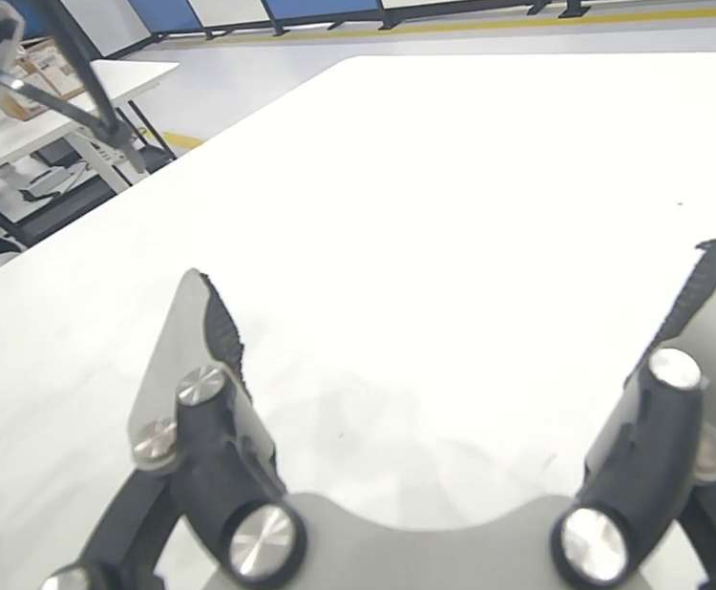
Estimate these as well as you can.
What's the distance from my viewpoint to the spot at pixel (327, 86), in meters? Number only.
0.537
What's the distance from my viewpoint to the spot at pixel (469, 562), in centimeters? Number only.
6.0
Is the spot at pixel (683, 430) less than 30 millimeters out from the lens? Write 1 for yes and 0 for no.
0
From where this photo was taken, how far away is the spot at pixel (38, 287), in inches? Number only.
18.1
